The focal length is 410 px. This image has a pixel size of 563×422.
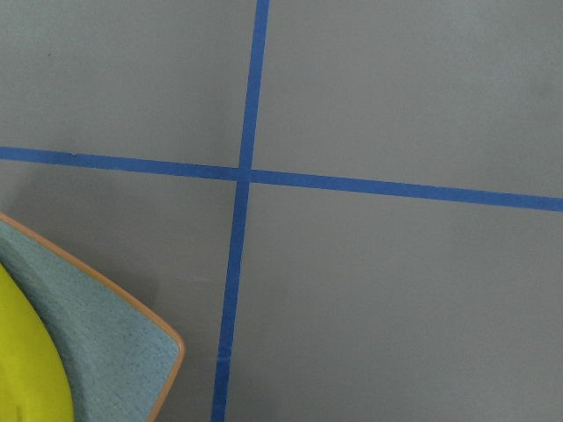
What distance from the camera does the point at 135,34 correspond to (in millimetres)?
326

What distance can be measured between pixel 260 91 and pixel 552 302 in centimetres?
27.1

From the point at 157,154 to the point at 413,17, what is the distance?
229 mm

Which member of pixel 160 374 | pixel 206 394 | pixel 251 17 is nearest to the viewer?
pixel 160 374

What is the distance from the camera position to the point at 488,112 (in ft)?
1.031

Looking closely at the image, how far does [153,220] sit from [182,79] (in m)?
0.113

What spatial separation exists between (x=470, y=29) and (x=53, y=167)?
13.54 inches

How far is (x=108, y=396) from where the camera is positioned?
0.258 metres

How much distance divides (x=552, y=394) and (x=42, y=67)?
46.2 centimetres

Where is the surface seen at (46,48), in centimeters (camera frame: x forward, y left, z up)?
(32.6, 18.9, 13.2)

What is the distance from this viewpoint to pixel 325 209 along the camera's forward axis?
31.0cm

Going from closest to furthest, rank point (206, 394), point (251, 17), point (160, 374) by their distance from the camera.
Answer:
point (160, 374) < point (206, 394) < point (251, 17)

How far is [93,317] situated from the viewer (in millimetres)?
260

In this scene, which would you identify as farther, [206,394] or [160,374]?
[206,394]

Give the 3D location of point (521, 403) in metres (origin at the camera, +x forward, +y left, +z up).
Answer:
(0.295, -0.174, -0.139)

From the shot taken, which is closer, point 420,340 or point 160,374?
point 160,374

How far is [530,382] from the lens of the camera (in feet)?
0.973

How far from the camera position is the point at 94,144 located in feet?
1.045

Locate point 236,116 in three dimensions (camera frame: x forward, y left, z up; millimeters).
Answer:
(318, 35, 75)

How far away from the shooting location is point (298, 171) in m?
0.313

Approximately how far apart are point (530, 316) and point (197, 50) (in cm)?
32.4

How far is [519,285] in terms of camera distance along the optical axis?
303 millimetres

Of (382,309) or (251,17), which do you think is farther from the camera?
(251,17)
